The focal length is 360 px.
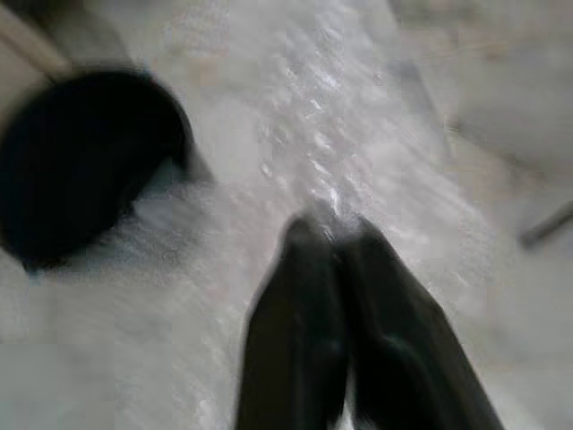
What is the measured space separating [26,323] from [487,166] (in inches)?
41.20

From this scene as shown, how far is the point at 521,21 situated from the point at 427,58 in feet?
0.794

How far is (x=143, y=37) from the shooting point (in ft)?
2.851

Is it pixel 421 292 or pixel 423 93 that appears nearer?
pixel 421 292

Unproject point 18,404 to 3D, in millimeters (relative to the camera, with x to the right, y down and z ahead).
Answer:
(-547, 394, 748)

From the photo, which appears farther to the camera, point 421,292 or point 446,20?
point 446,20

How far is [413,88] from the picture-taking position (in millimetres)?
800

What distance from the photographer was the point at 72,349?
0.745 metres

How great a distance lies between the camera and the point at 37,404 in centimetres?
74.3

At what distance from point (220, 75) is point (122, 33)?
0.280 meters

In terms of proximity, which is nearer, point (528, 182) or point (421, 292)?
point (421, 292)

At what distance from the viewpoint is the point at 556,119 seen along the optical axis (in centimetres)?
78.9

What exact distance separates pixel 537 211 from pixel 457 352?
87.0 cm

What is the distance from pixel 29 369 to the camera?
75.5cm

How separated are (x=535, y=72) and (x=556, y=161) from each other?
209mm

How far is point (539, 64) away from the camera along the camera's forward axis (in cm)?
80.6

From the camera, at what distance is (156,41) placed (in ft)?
2.835

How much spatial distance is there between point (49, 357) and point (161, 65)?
68.7cm

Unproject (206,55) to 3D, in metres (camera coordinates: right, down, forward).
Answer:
(-0.183, -0.372, 0.847)

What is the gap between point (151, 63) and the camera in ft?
2.789

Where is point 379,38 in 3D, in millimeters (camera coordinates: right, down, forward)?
(222, -406, 828)
